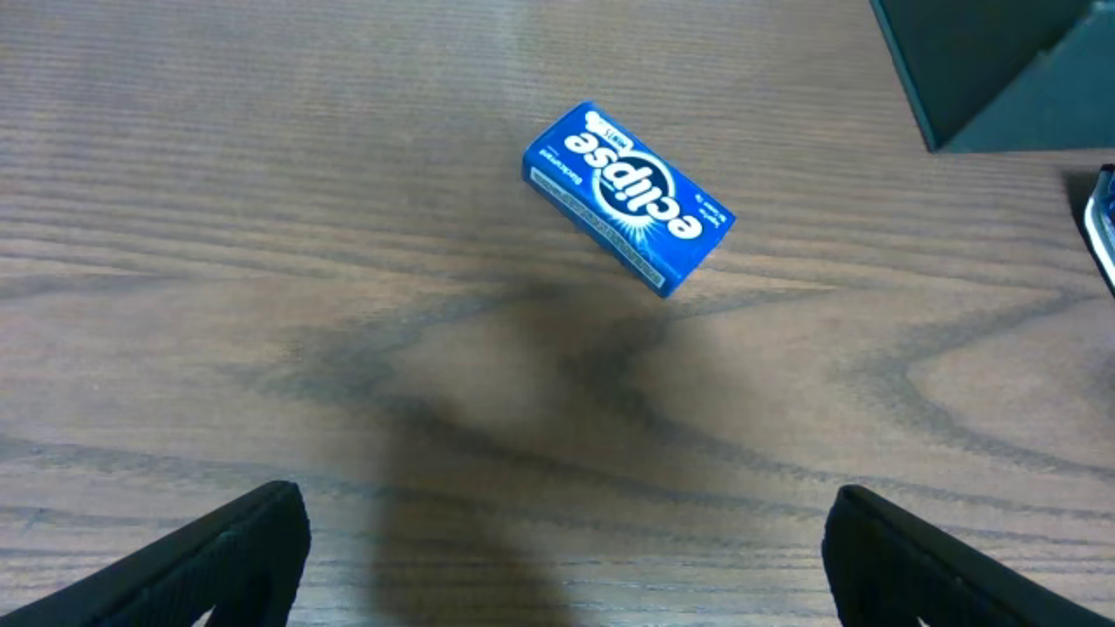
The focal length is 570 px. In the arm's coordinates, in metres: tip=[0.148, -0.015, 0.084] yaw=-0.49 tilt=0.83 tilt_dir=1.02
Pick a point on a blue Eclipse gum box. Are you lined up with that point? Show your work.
Blue Eclipse gum box: at (655, 220)
Spot straight below the gripper: (536, 525)
Error right in the image ≈ 0.040 m
Error up in the image ≈ 0.104 m
Image right, in the arm's axes = (cos(yaw), sin(yaw)) = (cos(-0.49), sin(-0.49)) = (0.882, -0.471)
Image up, in the arm's axes = (-sin(yaw), cos(yaw)) = (0.471, 0.882)
Move = error right * image right + error up * image up = 0.040 * (0.882, -0.471) + 0.104 * (0.471, 0.882) = (0.084, 0.073) m
Target = tip + move = (0.148, -0.015) + (0.084, 0.073) = (0.232, 0.058) m
Distance to move = sqrt(0.084^2 + 0.073^2) = 0.111 m
Lined up (within 0.02 m)? 0.111 >= 0.02, so no
